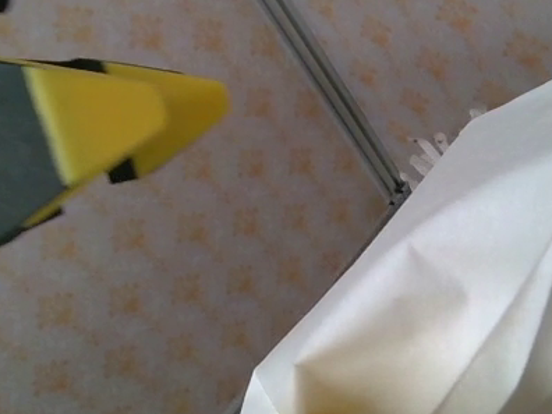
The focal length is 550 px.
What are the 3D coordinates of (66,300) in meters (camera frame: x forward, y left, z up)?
(0.749, 0.285, -0.128)

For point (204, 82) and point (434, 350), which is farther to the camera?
point (204, 82)

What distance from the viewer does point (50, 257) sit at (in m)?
0.734

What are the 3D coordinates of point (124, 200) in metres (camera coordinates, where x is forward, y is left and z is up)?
(0.778, 0.211, 0.009)

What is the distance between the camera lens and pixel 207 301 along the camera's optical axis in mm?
861

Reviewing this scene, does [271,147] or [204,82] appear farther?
[271,147]

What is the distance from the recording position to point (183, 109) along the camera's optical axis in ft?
0.877

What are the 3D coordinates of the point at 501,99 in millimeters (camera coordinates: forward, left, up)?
(701, -293, 139)

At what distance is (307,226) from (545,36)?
48.4 cm

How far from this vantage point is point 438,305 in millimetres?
96

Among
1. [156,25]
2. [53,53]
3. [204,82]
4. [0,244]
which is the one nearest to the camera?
[0,244]

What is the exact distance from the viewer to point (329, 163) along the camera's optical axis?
3.142 ft

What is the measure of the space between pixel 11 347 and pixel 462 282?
2.462 ft

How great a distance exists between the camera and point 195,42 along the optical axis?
0.808 metres

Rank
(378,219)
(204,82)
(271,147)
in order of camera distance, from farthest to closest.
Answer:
(378,219) → (271,147) → (204,82)

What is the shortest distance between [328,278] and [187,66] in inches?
17.22

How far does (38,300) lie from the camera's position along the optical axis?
0.731 meters

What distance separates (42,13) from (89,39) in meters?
0.061

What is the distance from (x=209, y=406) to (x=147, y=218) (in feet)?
1.089

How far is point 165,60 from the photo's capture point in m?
0.787

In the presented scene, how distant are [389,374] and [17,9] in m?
0.728

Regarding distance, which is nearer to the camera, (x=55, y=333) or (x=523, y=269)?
(x=523, y=269)

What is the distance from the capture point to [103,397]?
0.789 metres
